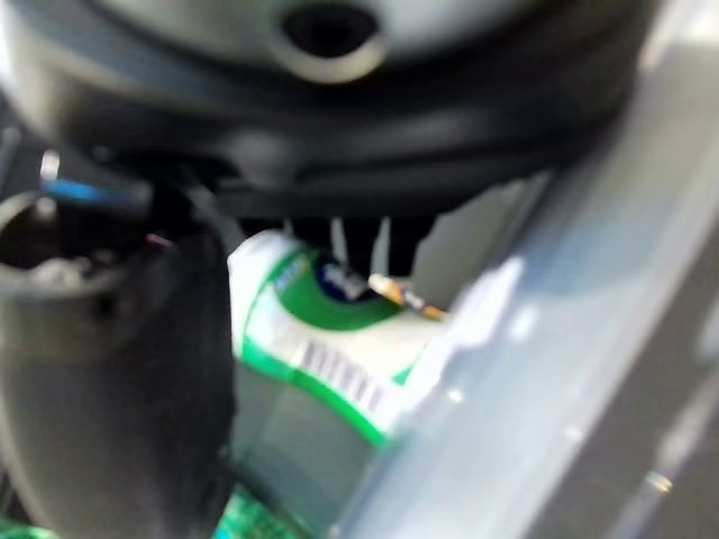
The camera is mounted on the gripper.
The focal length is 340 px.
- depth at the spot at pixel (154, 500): 6.6 cm
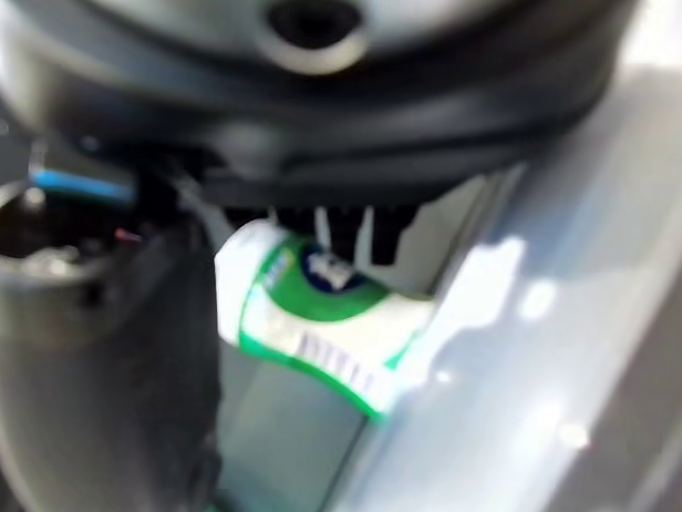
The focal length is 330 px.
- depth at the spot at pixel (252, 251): 11.7 cm
